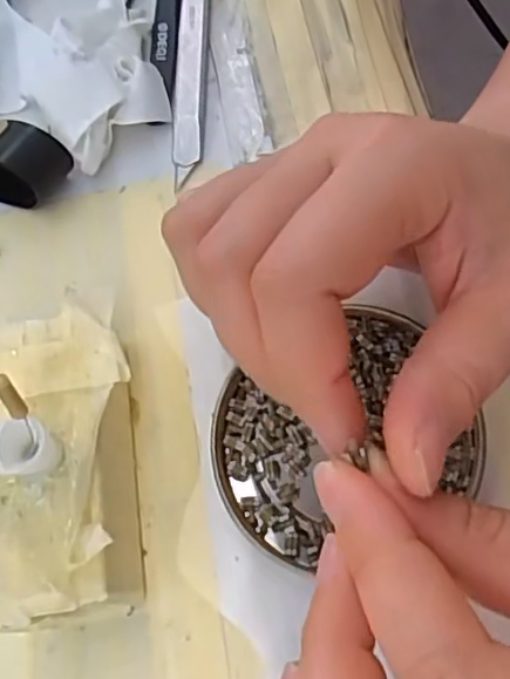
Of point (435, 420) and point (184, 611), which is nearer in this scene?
point (435, 420)

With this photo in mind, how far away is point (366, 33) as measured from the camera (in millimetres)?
263

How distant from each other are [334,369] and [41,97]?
0.17 metres

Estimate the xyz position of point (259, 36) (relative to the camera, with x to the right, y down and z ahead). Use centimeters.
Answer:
(0.2, -12.6, 27.0)

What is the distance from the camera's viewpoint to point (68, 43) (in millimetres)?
252

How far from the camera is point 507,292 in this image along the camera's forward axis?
0.16 meters

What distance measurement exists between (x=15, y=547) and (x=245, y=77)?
0.18 m

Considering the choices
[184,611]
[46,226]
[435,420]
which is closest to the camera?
[435,420]

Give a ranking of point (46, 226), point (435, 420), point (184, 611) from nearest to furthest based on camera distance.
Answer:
point (435, 420) < point (184, 611) < point (46, 226)

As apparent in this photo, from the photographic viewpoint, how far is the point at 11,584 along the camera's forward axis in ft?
0.59

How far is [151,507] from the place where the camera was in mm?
220

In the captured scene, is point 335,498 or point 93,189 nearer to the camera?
point 335,498

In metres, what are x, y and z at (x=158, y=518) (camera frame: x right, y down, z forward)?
(-0.028, 0.053, 0.219)

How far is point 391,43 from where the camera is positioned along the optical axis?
26.5 centimetres

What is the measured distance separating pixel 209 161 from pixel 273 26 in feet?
0.22

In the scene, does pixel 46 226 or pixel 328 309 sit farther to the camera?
pixel 46 226

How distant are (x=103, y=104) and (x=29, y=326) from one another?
92mm

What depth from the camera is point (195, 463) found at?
0.727 feet

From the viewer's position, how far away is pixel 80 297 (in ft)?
0.70

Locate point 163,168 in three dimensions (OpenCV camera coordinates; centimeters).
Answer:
(-3.4, -6.5, 25.6)

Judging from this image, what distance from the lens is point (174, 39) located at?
0.27 metres

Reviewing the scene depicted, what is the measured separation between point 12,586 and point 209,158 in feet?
0.50

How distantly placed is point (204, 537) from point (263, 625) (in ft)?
0.10
